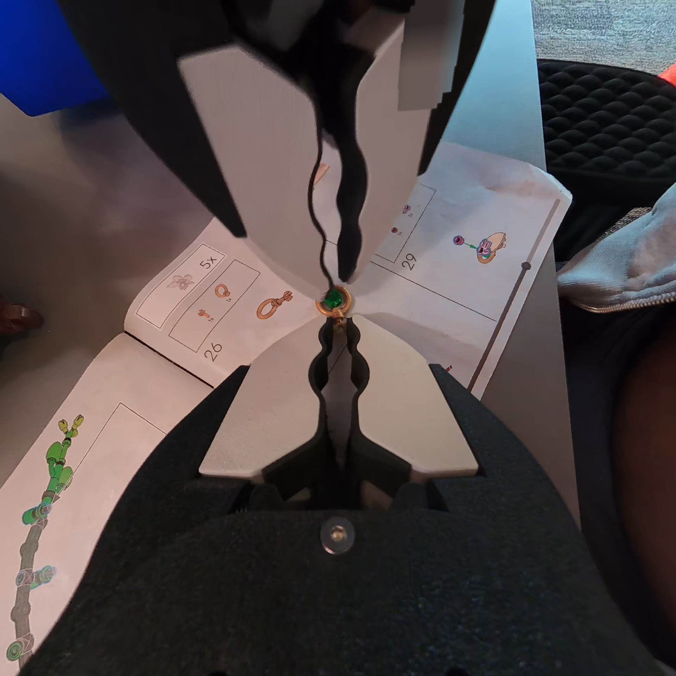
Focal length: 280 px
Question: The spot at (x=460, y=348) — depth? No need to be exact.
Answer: approx. 0.14 meters

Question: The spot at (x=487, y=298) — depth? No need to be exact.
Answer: approx. 0.15 meters

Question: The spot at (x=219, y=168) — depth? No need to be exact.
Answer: approx. 0.07 meters

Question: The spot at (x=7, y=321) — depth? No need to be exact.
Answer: approx. 0.14 meters

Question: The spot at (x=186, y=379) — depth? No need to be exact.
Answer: approx. 0.14 meters

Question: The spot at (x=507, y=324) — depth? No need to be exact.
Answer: approx. 0.14 meters

